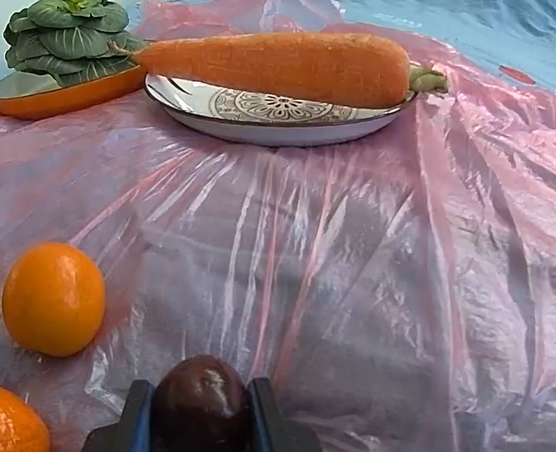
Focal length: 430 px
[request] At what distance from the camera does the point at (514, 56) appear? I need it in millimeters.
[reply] 446 mm
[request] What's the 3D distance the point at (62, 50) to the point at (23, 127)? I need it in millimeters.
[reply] 77 mm
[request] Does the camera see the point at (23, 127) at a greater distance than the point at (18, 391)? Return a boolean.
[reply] true
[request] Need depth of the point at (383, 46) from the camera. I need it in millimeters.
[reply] 243 mm
